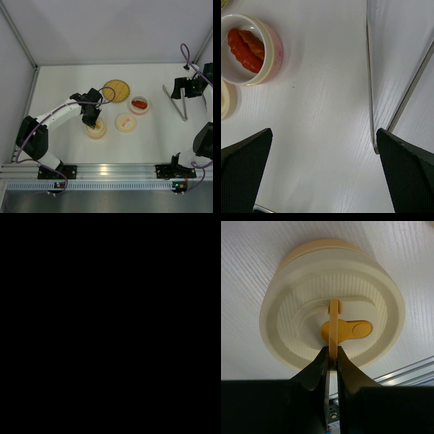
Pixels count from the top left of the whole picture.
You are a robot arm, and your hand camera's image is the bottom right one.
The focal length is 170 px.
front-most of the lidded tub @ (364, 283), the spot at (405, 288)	the lidded tub @ (364, 283)
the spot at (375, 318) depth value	13.6 centimetres
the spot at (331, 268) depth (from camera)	11.1 centimetres
